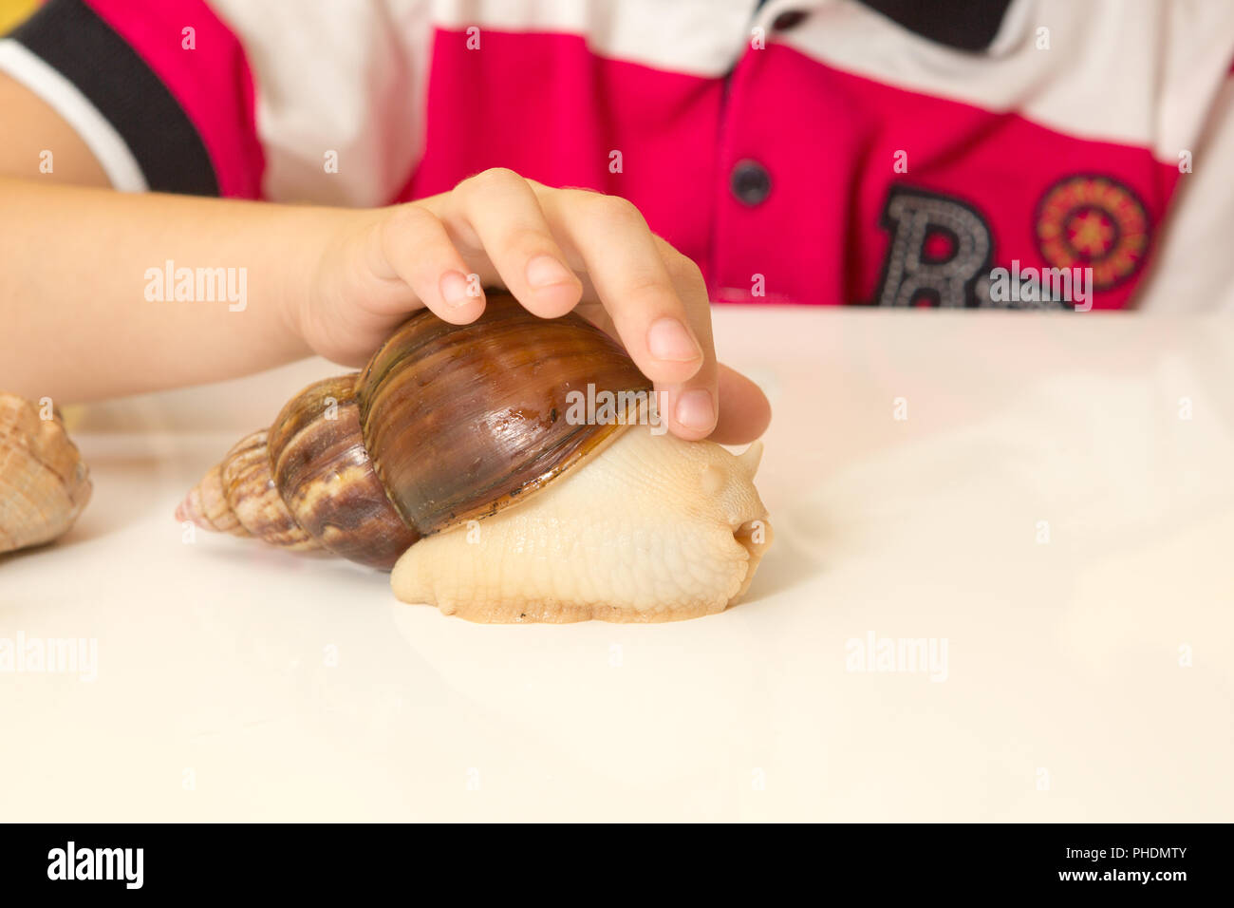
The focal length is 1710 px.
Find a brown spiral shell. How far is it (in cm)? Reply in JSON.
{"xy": [418, 435], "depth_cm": 31.8}
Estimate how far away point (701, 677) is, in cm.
30.0
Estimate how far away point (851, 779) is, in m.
0.27
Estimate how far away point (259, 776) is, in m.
0.27
